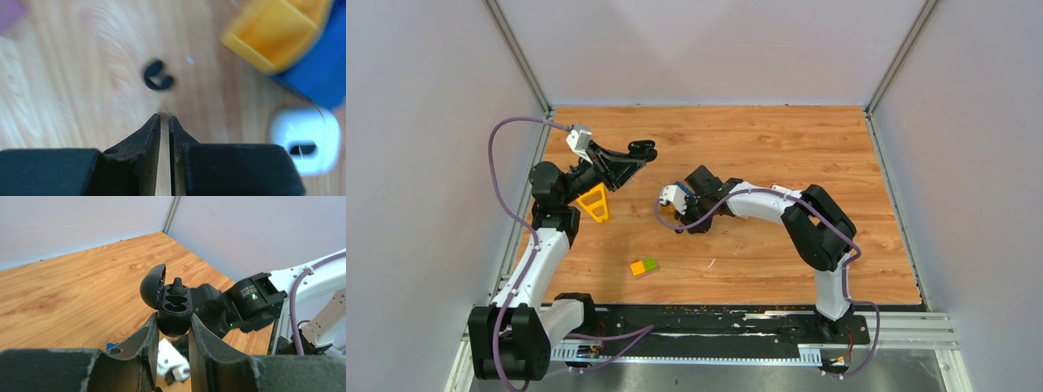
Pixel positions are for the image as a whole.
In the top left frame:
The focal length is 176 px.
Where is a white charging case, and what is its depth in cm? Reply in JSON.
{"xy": [305, 141], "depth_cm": 12.3}
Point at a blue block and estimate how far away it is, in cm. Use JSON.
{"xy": [322, 73], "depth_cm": 10.3}
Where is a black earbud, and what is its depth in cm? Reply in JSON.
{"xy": [158, 75], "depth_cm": 14.2}
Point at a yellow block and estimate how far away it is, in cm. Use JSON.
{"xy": [273, 28], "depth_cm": 8.8}
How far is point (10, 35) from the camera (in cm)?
14.3
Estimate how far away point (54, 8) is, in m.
0.14
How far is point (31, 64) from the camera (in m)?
0.15
